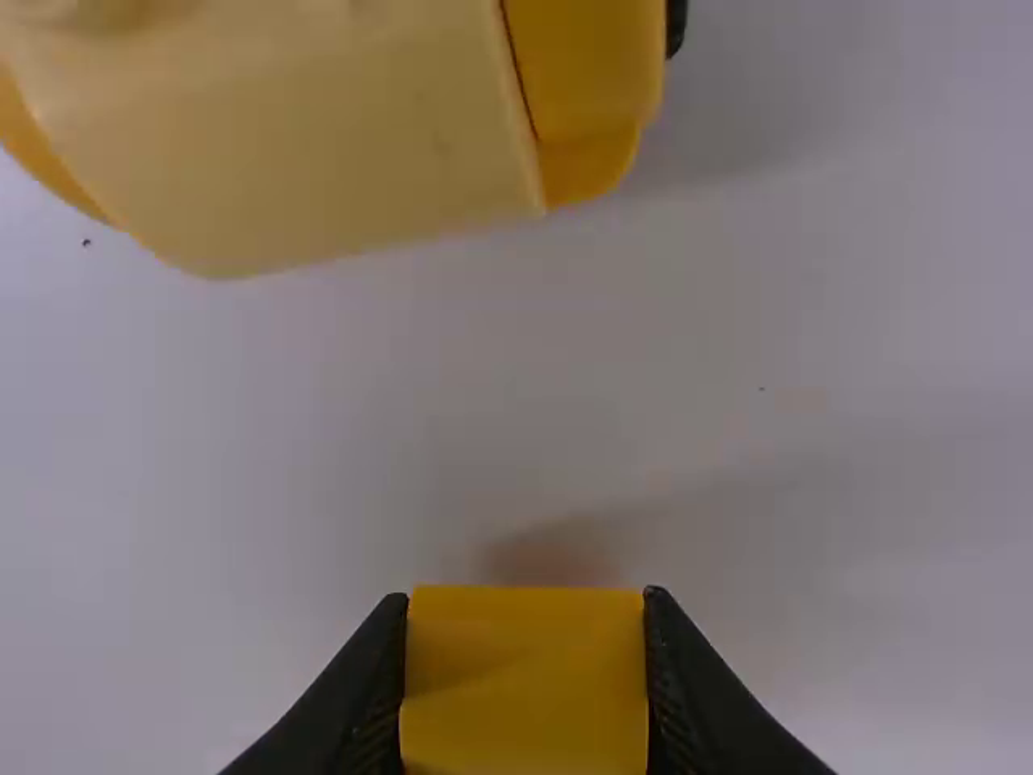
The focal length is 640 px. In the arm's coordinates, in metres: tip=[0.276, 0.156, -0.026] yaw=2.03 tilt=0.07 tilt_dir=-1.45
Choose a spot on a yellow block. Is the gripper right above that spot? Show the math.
Yellow block: at (525, 687)
Spot straight below the gripper: (522, 627)
Offset right in the picture ≈ 0.002 m
Offset up in the picture ≈ 0.001 m
Picture right, in the arm's axes = (cos(yaw), sin(yaw)) = (cos(2.03), sin(2.03)) = (-0.443, 0.896)
Picture up, in the arm's axes = (-sin(yaw), cos(yaw)) = (-0.896, -0.443)
Move = offset right · picture right + offset up · picture up = 0.002 · (-0.443, 0.896) + 0.001 · (-0.896, -0.443) = (-0.002, 0.001) m
New position = tip + move = (0.276, 0.156) + (-0.002, 0.001) = (0.274, 0.157) m
Distance to move = √((-0.002)² + 0.001²) = 0.002 m
Lined up (within 0.02 m)? 0.002 < 0.02, so yes
